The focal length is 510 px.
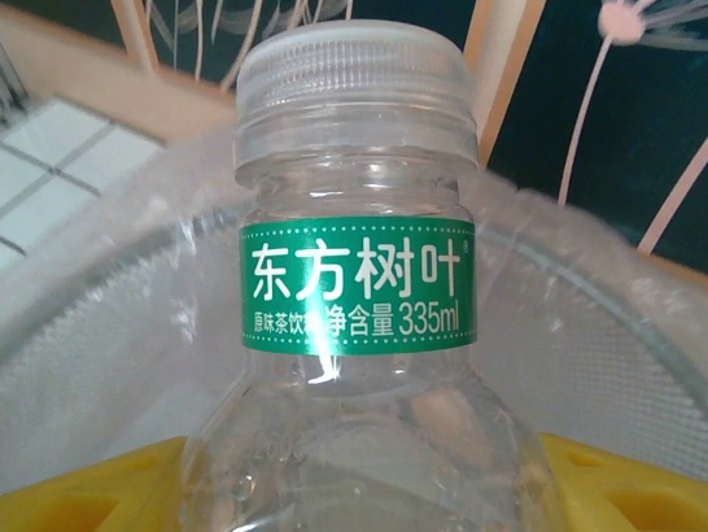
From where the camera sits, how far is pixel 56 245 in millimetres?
168

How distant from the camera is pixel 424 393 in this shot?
0.267 feet

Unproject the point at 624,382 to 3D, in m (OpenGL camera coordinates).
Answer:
(0.099, -0.042, -0.186)

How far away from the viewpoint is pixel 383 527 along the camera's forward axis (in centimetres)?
7.1

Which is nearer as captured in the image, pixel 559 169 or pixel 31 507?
pixel 31 507

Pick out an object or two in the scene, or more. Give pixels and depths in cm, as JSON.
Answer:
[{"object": "green-labelled bottle", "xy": [357, 296], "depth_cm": 7.9}]

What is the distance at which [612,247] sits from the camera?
188 mm

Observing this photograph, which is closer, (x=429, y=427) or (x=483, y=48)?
(x=429, y=427)

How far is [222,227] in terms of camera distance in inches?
7.68

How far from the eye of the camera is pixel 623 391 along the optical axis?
187 mm

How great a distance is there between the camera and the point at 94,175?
1.922ft

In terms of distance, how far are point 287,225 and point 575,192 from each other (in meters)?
0.384

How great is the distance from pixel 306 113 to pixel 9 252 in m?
0.553

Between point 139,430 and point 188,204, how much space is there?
9.2 cm

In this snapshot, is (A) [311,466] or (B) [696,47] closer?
(A) [311,466]

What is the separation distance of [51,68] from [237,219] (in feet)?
1.914

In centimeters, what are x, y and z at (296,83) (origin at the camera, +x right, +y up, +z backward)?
(-1.0, 3.0, -8.5)

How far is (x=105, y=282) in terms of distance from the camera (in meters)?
0.180
